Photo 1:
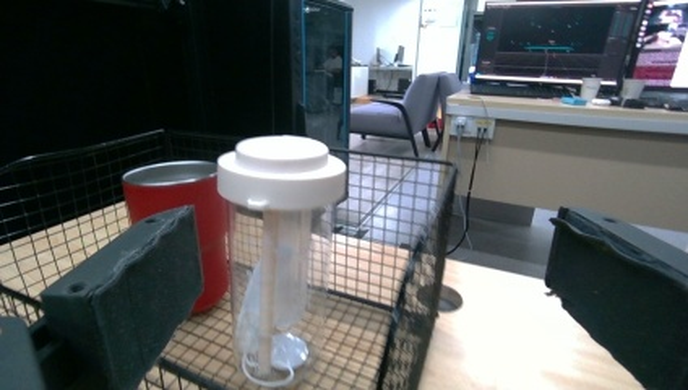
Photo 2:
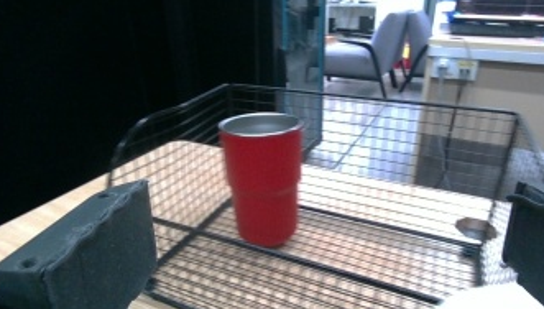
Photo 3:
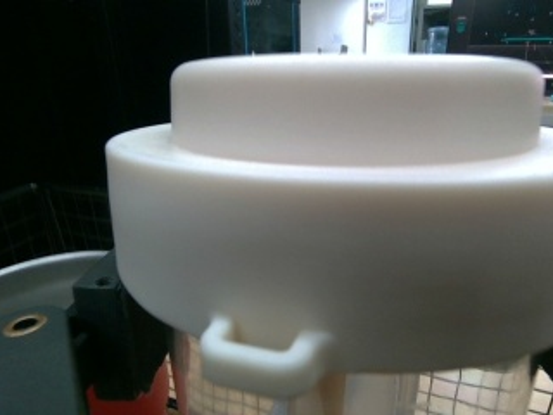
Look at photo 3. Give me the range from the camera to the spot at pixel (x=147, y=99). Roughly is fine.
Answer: The camera is 1.2 m from the spot at pixel (x=147, y=99).
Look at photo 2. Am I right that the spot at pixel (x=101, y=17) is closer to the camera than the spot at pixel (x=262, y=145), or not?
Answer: No
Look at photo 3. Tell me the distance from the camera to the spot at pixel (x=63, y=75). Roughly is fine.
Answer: It's 1.2 m away.
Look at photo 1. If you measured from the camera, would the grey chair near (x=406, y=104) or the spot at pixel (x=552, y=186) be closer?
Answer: It looks like the spot at pixel (x=552, y=186) is nearer.
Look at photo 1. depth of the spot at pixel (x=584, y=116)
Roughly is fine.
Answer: About 1.3 m.
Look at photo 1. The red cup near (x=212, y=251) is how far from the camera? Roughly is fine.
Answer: 0.3 m from the camera.
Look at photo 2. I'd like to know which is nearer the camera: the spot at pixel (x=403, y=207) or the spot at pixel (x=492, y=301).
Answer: The spot at pixel (x=492, y=301) is in front.
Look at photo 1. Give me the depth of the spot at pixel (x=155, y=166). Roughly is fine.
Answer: About 0.3 m from the camera.
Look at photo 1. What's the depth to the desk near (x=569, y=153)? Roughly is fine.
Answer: Depth: 1.3 m.
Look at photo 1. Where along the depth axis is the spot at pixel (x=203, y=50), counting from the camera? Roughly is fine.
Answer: About 1.4 m from the camera.
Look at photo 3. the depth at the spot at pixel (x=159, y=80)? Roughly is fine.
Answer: Close to 1.2 m.
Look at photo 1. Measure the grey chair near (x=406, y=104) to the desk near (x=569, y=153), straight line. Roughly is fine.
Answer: I'd say 2.0 m.
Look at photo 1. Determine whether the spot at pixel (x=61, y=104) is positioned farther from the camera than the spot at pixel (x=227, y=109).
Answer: No
